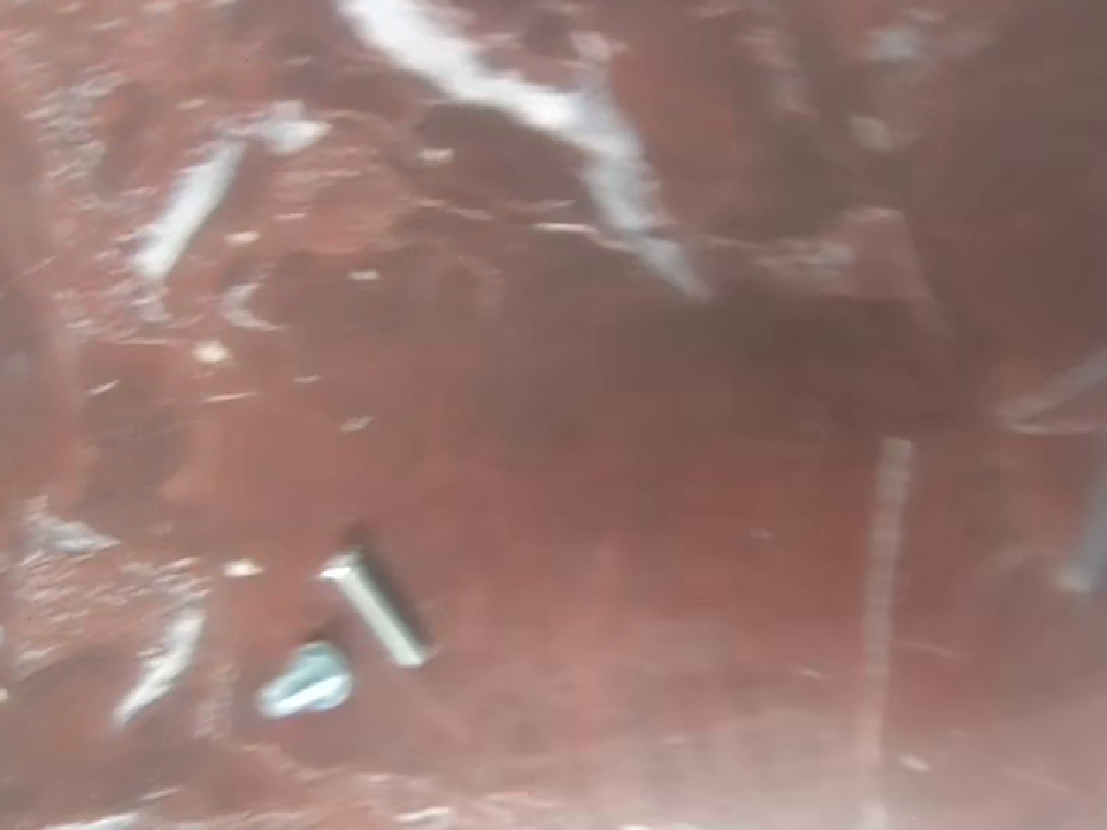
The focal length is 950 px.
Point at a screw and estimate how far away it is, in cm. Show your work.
Location: (351, 571)
Endpoints: (337, 555), (426, 661)
Size in pixels = √((426 − 337)² + (661 − 555)²) = 138 px
Real size ≈ 2.4 cm
Distance = focal length × real size / size in pixels = 950 × 2.4 / 138 = 16.5 cm
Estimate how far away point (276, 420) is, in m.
0.184
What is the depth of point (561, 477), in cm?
16.1
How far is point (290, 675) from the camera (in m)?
0.184
